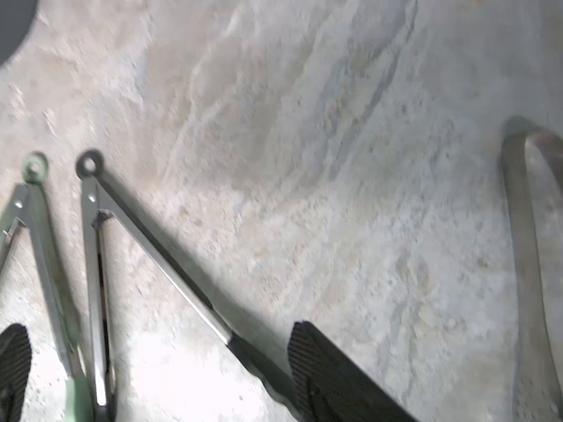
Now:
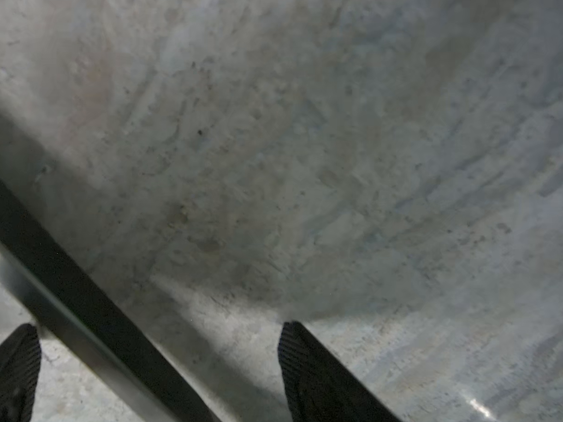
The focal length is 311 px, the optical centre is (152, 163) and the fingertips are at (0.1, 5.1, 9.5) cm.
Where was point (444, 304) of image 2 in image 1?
[320, 241]
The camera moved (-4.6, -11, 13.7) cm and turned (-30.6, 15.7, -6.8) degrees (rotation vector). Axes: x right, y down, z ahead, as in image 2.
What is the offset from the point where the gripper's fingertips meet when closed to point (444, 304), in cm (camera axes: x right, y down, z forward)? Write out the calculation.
Same point in image 1: (320, 241)
Lens distortion: small
Corrected for the turn = (320, 241) rotated by (30.6, -15.7, 6.8) degrees = (221, 84)
Disparity in x = 221 - 444 = -223 px
Pixels from centre = 221 - 152 = 69 px
Depth = (focal length * move right - pixels from centre * move ahead) / disparity = (311 * (-4.6) - 69 * 13.7) / (-223) = (-1430.6 - 945.3) / (-223) = -2375.9 / (-223) = 10.7 cm
Right of the camera: about 10.0 cm
Down from the camera: about 4.5 cm
From the fingertips = (right, down, depth) - fingertips = (10.0, 4.5, 10.7) - (0.1, 5.1, 9.5) = (9.9, -0.6, 1.2) cm
Is that point where the fingertips would close? no
